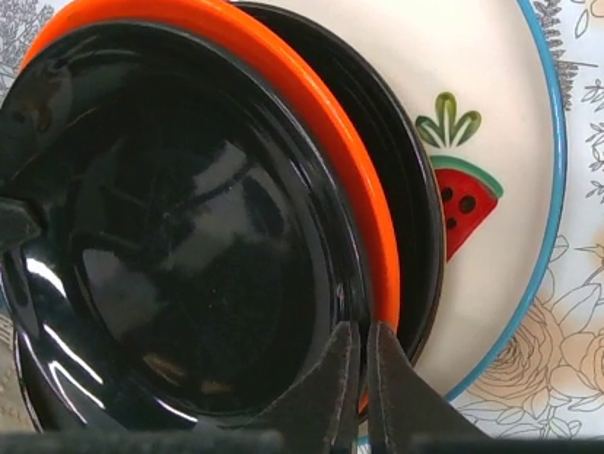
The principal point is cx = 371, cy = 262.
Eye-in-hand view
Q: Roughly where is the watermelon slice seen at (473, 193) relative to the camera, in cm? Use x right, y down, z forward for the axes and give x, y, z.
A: (3.3, -2.2, 18.7)
